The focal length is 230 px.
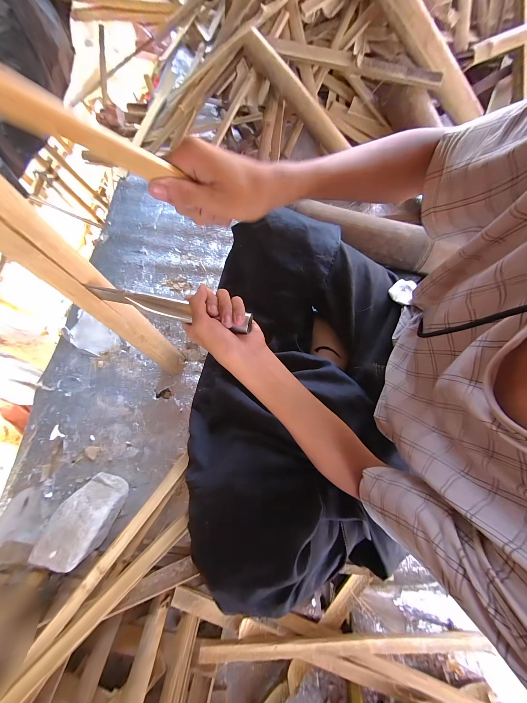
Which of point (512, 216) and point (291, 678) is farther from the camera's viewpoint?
point (291, 678)

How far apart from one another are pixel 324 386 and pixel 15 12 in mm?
1442

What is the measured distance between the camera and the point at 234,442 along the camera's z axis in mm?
453

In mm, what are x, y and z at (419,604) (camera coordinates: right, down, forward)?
(292, 474, 439)

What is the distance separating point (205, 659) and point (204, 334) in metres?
0.562

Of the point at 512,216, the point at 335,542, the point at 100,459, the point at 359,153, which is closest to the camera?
the point at 512,216

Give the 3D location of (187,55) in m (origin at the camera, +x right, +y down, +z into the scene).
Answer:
(-0.314, -1.224, 0.968)

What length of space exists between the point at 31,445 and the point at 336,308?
0.822 m

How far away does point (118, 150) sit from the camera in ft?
0.618

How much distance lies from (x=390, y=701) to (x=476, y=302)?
0.689 meters

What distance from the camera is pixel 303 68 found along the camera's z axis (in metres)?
0.674

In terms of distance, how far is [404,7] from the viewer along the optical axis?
0.551 metres

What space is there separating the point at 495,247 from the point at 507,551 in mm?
273

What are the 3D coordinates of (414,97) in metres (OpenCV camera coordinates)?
(0.403, -0.678, 0.625)

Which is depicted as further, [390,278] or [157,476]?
[157,476]

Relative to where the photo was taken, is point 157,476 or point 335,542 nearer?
point 335,542

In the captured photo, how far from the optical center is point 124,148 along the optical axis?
7.48 inches

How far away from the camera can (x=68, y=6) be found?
3.249 feet

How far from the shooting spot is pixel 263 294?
0.525m

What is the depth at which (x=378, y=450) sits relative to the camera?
0.391 meters

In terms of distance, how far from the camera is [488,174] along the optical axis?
236 millimetres

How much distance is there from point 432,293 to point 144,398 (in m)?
0.657

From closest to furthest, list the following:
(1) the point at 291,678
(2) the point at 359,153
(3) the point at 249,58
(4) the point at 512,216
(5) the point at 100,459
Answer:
(4) the point at 512,216, (2) the point at 359,153, (1) the point at 291,678, (5) the point at 100,459, (3) the point at 249,58
